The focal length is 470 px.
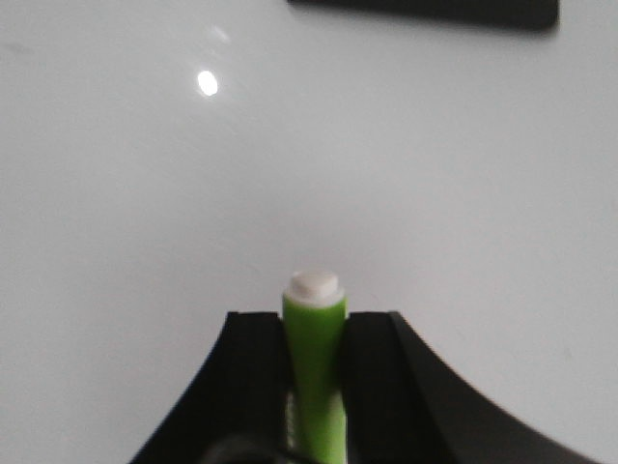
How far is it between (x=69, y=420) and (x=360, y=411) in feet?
0.731

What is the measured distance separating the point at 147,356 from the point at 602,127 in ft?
0.954

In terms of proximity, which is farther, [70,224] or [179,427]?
[70,224]

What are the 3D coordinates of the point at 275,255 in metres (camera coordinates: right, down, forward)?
(-0.017, 0.020, 0.268)

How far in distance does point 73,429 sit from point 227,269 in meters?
0.112

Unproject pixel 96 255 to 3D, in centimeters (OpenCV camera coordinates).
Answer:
(-11.8, 2.0, 26.8)

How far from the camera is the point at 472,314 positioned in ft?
0.851

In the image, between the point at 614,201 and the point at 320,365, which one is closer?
the point at 320,365

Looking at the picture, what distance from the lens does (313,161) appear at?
28.0 centimetres

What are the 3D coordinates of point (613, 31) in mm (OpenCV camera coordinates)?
(190, -117, 296)

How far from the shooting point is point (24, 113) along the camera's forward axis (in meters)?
0.288

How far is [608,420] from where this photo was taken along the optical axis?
246 millimetres

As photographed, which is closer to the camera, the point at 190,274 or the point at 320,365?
the point at 320,365

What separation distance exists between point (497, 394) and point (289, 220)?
14.4 cm

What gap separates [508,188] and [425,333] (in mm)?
97

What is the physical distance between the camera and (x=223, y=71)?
0.960 feet

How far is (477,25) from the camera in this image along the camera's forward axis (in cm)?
29.6

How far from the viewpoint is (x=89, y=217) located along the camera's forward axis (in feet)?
0.897

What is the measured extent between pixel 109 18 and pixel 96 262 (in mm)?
152

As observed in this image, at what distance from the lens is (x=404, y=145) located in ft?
0.925

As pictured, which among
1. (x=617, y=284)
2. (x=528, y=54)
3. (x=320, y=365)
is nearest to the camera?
(x=320, y=365)

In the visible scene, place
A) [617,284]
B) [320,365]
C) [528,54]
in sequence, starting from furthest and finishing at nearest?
[528,54] > [617,284] > [320,365]

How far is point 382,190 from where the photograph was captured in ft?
0.906
